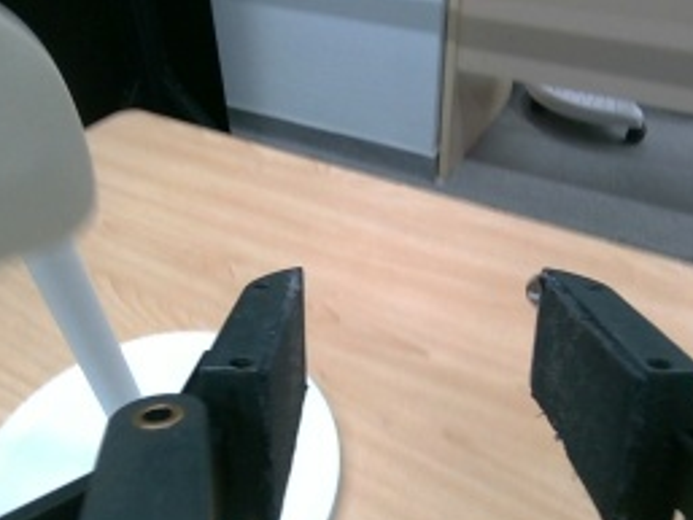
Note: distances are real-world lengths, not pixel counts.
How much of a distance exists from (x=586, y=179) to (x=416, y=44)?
0.624 metres

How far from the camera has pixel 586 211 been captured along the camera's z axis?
1.534 m

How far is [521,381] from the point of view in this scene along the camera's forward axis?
37.8cm

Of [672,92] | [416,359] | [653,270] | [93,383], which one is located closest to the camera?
[93,383]

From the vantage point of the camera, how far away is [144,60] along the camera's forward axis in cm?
149.7

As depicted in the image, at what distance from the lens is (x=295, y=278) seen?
0.103 meters

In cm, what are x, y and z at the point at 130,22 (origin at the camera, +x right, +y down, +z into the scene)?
(-51.5, -56.9, 143.9)

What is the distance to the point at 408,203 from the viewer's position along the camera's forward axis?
54.2cm

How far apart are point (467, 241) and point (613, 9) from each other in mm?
1000

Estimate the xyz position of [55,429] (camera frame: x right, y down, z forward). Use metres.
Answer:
(-0.174, 0.102, 0.353)

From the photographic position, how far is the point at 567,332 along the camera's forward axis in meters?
0.088

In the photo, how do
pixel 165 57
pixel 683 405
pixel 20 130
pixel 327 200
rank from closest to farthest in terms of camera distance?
1. pixel 683 405
2. pixel 20 130
3. pixel 327 200
4. pixel 165 57

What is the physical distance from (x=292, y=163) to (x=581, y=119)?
5.226ft

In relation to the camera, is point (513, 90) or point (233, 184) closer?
point (233, 184)

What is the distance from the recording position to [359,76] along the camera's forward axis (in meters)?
1.605

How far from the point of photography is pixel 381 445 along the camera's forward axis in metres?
0.346

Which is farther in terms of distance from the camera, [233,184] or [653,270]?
[233,184]

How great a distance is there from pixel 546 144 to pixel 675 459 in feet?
6.150

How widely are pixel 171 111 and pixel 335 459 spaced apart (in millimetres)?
1451

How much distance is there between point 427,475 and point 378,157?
1.454 meters

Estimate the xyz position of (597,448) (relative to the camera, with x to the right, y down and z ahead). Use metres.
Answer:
(0.035, 0.026, 0.079)

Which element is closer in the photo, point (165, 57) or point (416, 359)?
point (416, 359)

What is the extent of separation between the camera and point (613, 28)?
1.239 meters
